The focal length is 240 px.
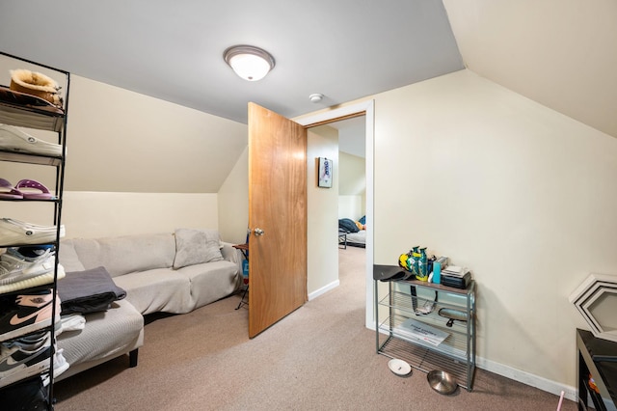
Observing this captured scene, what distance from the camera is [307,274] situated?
2889 millimetres

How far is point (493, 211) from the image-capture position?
171 cm

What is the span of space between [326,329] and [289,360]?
54cm

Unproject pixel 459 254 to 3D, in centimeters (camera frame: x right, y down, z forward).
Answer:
(114, 37, 184)

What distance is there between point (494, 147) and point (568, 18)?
92cm

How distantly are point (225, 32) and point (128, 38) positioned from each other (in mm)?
578

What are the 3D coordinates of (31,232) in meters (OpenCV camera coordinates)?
(-1.13, 0.11, 0.99)

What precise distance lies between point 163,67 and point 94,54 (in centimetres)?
39

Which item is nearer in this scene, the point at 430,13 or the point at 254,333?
the point at 430,13

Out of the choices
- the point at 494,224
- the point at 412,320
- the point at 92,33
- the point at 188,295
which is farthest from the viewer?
the point at 188,295

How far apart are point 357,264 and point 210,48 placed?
3.94 m

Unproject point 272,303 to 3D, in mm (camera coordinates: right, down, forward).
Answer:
(-344, 932, 2326)

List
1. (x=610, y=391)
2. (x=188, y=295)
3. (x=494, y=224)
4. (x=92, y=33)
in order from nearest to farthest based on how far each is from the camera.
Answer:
1. (x=610, y=391)
2. (x=92, y=33)
3. (x=494, y=224)
4. (x=188, y=295)

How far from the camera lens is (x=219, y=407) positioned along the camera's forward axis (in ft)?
4.66

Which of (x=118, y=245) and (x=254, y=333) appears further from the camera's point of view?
(x=118, y=245)

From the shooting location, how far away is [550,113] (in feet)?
4.93

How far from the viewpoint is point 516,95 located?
161 cm

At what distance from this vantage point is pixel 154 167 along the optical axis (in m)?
2.92

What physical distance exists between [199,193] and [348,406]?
324 cm

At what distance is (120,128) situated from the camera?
2375 mm

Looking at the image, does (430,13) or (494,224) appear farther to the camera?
(494,224)

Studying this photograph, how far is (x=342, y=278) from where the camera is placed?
3.76 m

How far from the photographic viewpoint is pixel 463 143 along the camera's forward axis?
181cm
